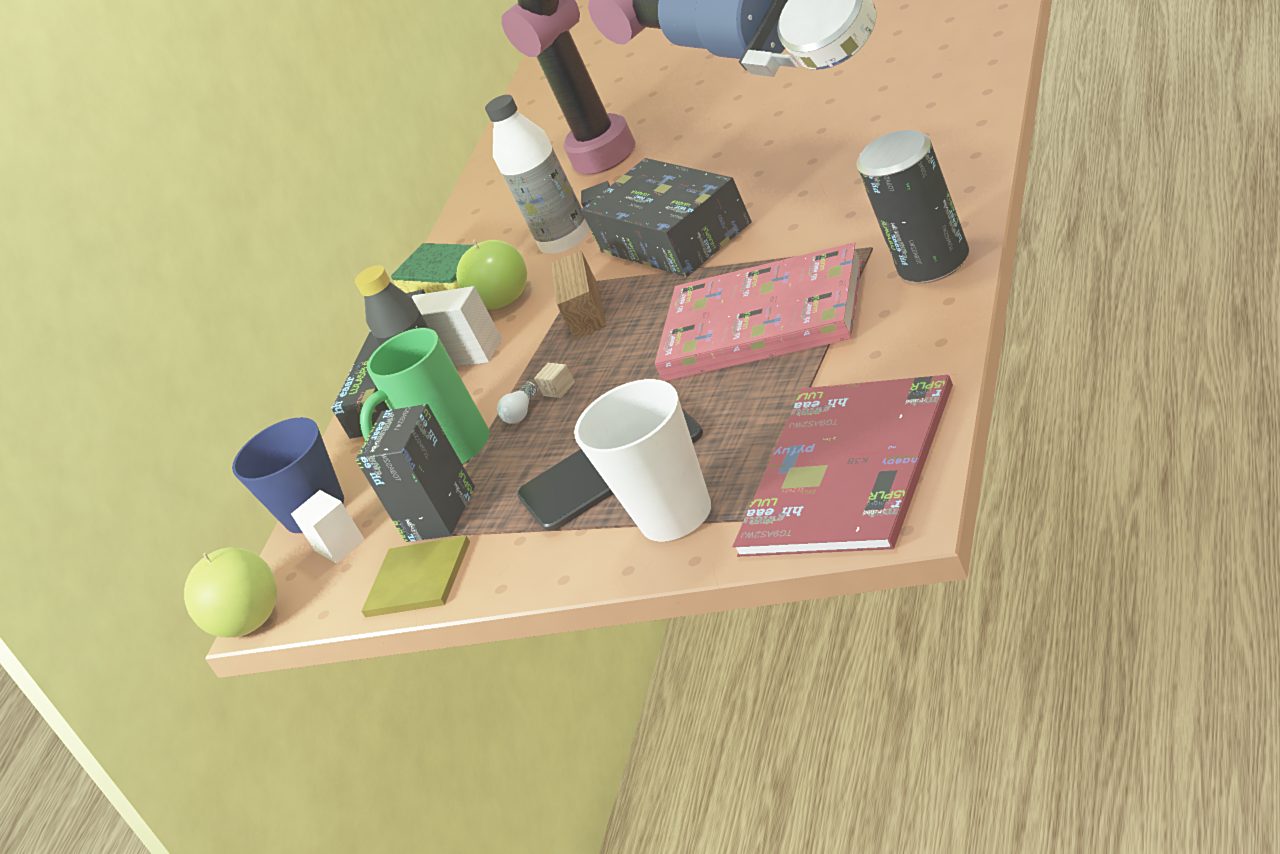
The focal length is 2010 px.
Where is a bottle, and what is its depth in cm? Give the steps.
Location: (535, 178)
Edge pixels: (507, 185), (558, 160)
Size in the image = sqrt((558 - 507)**2 + (185 - 160)**2) = 57 px
Actual size ~ 5.7 cm
Depth = focal length * actual size / size in the image = 2010 * 5.7 / 57 = 201.0 cm
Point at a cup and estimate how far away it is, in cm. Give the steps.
Location: (649, 464)
Edge pixels: (608, 392), (701, 522)
Size in the image = sqrt((701 - 608)**2 + (522 - 392)**2) = 160 px
Actual size ~ 12.8 cm
Depth = focal length * actual size / size in the image = 2010 * 12.8 / 160 = 160.8 cm
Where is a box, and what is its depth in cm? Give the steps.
Location: (460, 324)
Edge pixels: (443, 291), (480, 362)
Size in the image = sqrt((480 - 443)**2 + (362 - 291)**2) = 80 px
Actual size ~ 7.7 cm
Depth = focal length * actual size / size in the image = 2010 * 7.7 / 80 = 193.5 cm
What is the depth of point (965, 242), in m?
1.755
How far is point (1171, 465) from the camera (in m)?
2.900
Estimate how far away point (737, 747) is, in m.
2.795
